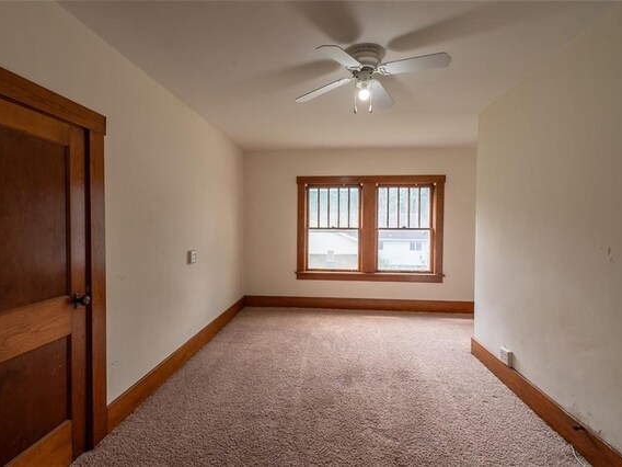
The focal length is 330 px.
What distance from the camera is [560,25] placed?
1.84 m

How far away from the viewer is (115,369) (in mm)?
2171

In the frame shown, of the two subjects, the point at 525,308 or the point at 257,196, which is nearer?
the point at 525,308

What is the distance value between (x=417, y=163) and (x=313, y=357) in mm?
3262

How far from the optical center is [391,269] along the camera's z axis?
5.09m

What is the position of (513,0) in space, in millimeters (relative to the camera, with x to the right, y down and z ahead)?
(1023, -1178, 1640)

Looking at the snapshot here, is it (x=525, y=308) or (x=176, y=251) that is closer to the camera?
(x=525, y=308)

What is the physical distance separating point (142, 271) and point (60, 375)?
0.85 metres

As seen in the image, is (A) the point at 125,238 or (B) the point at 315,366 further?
(B) the point at 315,366

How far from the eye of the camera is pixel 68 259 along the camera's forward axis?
1823 mm

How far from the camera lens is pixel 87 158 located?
1.94m

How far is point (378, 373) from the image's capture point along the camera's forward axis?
9.51 feet

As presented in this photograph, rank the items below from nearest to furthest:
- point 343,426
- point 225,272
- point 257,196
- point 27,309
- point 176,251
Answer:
point 27,309 < point 343,426 < point 176,251 < point 225,272 < point 257,196

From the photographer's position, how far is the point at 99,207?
2.01 metres

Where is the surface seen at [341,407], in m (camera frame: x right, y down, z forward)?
(0.22, 1.26, 2.36)

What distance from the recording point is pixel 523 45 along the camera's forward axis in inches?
80.7

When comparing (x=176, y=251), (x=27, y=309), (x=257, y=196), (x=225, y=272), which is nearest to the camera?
(x=27, y=309)

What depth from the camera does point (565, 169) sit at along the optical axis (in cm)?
205

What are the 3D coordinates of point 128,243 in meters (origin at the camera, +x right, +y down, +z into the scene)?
(-1.29, 0.07, 2.30)

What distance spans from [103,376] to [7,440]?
22.1 inches

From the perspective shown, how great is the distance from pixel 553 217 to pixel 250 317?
3694mm

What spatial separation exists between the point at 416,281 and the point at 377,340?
158 centimetres

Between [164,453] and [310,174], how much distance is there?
396cm
